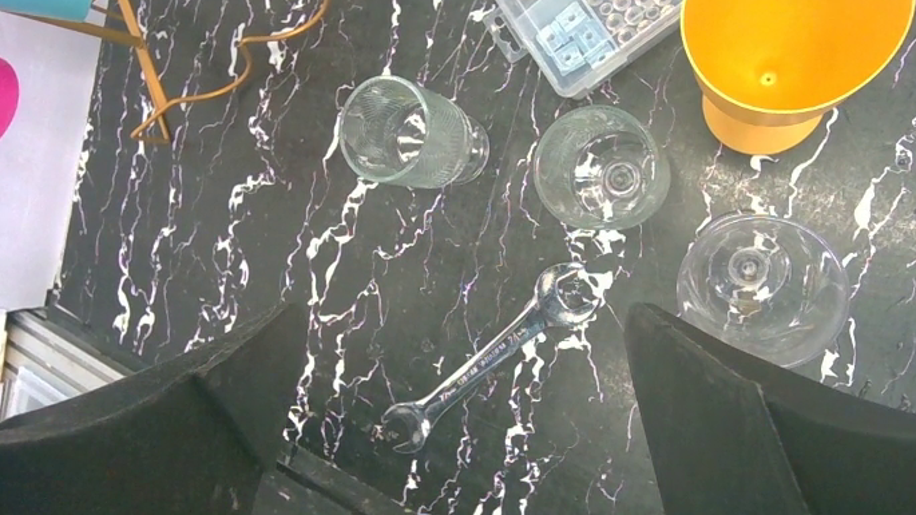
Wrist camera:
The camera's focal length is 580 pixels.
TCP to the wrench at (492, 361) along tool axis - 5.5 inches
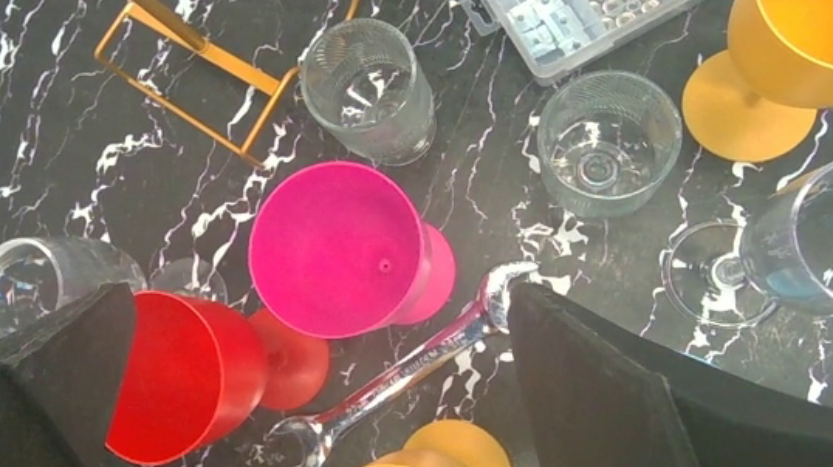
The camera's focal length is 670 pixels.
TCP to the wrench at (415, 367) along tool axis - 5.1 inches
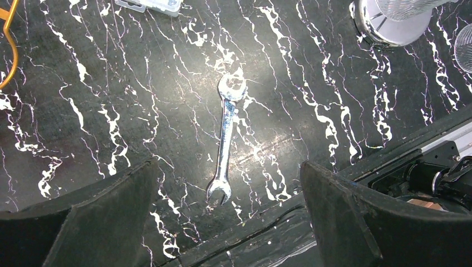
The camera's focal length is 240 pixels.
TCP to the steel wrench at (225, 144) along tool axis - 6.7 inches
